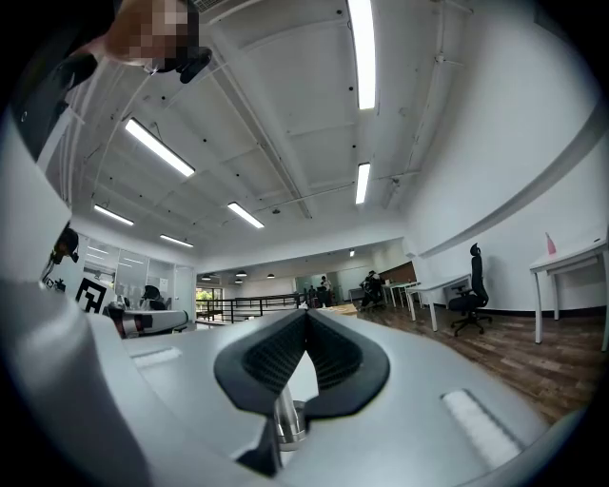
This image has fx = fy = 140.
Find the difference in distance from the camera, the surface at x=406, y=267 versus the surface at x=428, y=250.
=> 119cm
